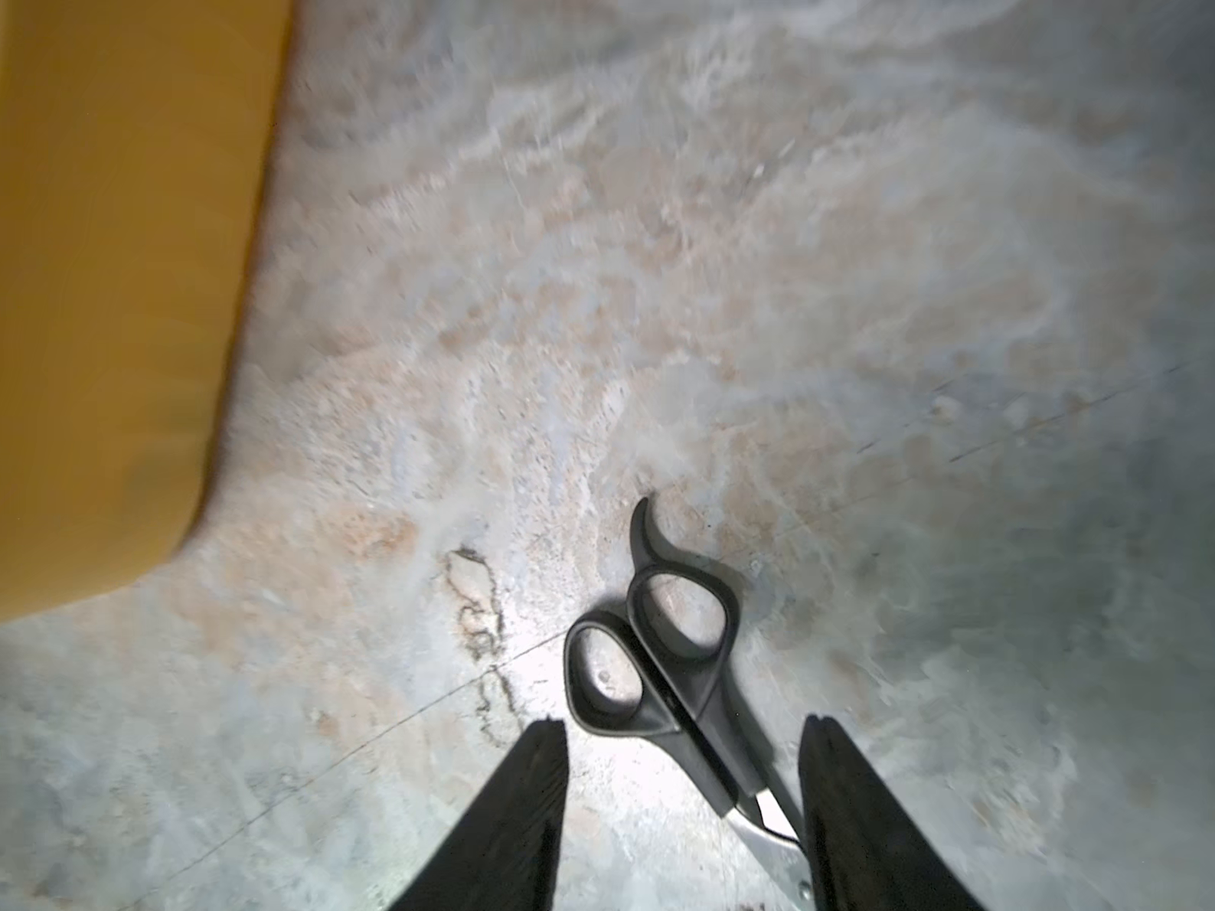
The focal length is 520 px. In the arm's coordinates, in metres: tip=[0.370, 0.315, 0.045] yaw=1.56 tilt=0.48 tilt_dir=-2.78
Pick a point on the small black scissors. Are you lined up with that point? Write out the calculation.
Small black scissors: at (658, 661)
Where the gripper would land: (704, 654)
Error right in the image ≈ -0.012 m
Error up in the image ≈ -0.003 m
Image right, in the arm's axes = (cos(yaw), sin(yaw)) = (cos(1.56), sin(1.56)) = (0.011, 1.000)
Image up, in the arm's axes = (-sin(yaw), cos(yaw)) = (-1.000, 0.011)
Move = error right * image right + error up * image up = -0.012 * (0.011, 1.000) + (-0.003) * (-1.000, 0.011) = (0.003, -0.012) m
Target = tip + move = (0.370, 0.315) + (0.003, -0.012) = (0.373, 0.303) m
Distance to move = sqrt(0.003^2 + (-0.012)^2) = 0.012 m
Lined up (within 0.02 m)? 0.012 < 0.02, so yes
